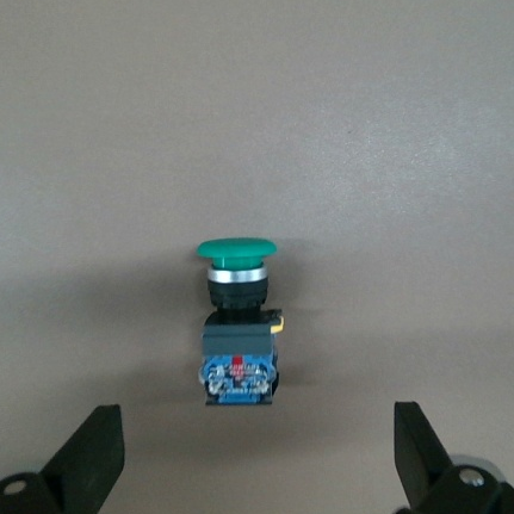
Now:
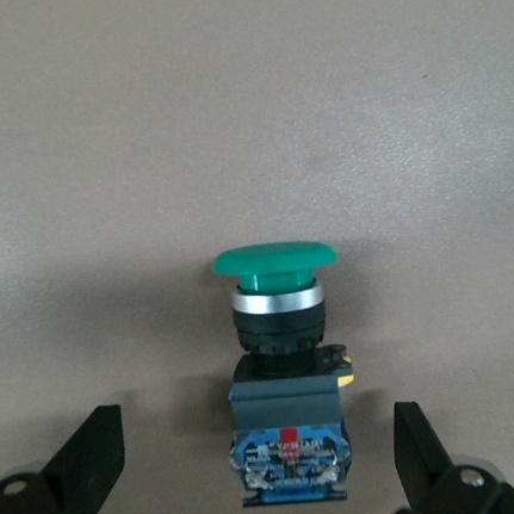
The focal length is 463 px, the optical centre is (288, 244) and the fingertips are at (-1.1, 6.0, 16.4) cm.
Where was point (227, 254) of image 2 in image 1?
[207, 243]
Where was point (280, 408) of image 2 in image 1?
[233, 343]
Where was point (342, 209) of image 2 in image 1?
[287, 218]
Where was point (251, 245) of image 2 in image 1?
[223, 238]
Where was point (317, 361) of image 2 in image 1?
[260, 317]
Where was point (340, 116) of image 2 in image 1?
[289, 155]
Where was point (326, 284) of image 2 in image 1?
[270, 267]
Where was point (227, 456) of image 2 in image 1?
[197, 372]
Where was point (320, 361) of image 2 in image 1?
[262, 317]
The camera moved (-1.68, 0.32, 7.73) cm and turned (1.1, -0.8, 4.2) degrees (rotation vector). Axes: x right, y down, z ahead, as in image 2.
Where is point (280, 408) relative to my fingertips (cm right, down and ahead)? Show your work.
Same point in image 1: (233, 343)
Lens distortion: small
Without the rotation = (233, 343) rotated by (-1.1, 0.8, -4.2) degrees = (247, 356)
Disparity in y = 356 − 408 = -52 px
Pixels from centre = 356 − 244 = 112 px
Depth = (focal length × move down − pixels from centre × move ahead) / disparity = (463 × 0.32 − 112 × 7.73) / (-52) = (148.16 − 865.76) / (-52) = -717.6 / (-52) = 13.8 cm
Right of the camera = (x − centre x) × depth / focal length = (280 − 288) × 13.8 / 463 = -0.2 cm
Down from the camera = (y − centre y) × depth / focal length = (408 − 244) × 13.8 / 463 = 4.9 cm
From the fingertips = (right, down, depth) − fingertips = (-0.2, 4.9, 13.8) − (-1.1, 6.0, 16.4) = (0.9, -1.1, -2.6) cm
Between the fingers? maybe
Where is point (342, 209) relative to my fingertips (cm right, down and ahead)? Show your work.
Same point in image 1: (287, 218)
Lens distortion: small
Without the rotation = (287, 218) rotated by (-1.1, 0.8, -4.2) degrees = (292, 227)
Disparity in x = 292 − 342 = -50 px
Pixels from centre = 292 − 288 = 4 px
Depth = (focal length × move right − pixels from centre × move ahead) / disparity = (463 × (-1.68) − 4 × 7.73) / (-50) = (-777.84 − 30.92) / (-50) = -808.76 / (-50) = 16.2 cm
Right of the camera = (x − centre x) × depth / focal length = (342 − 288) × 16.2 / 463 = 1.9 cm
Down from the camera = (y − centre y) × depth / focal length = (209 − 244) × 16.2 / 463 = -1.2 cm
From the fingertips = (right, down, depth) − fingertips = (1.9, -1.2, 16.2) − (-1.1, 6.0, 16.4) = (3.0, -7.2, -0.2) cm
Between the fingers? no
